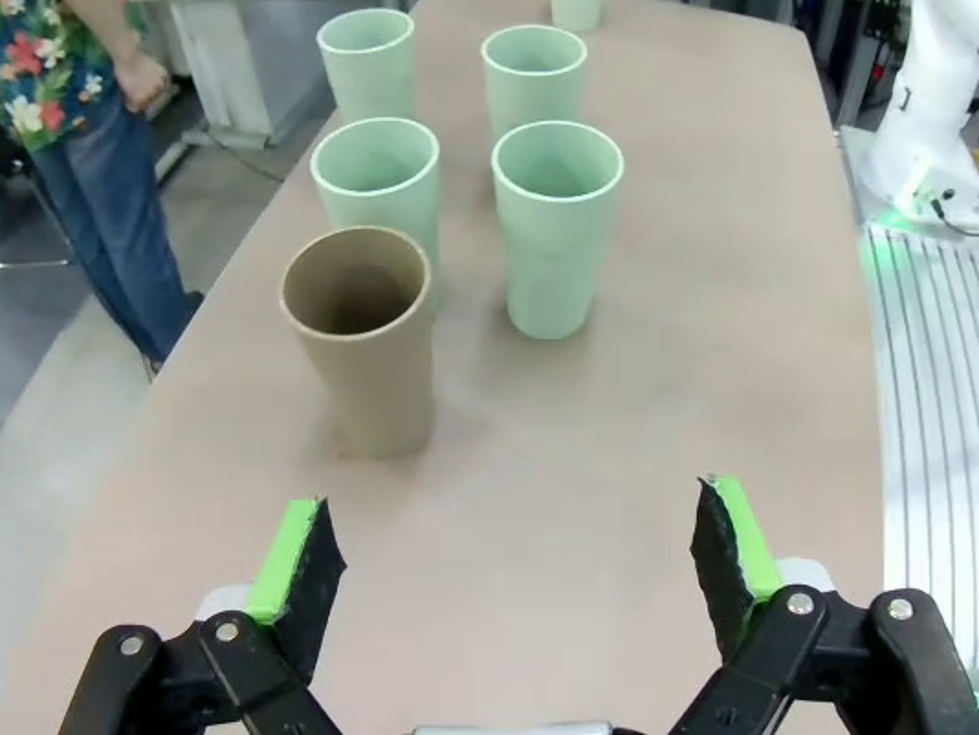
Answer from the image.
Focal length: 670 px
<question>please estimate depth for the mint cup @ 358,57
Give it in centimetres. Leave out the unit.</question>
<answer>55.4</answer>
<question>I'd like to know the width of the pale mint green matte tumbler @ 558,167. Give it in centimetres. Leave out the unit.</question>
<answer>7.6</answer>
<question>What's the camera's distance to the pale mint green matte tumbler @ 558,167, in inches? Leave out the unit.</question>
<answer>19.1</answer>
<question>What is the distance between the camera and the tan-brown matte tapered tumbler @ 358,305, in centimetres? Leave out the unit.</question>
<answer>44.5</answer>
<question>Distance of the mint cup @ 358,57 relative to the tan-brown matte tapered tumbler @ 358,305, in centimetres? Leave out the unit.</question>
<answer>24.4</answer>
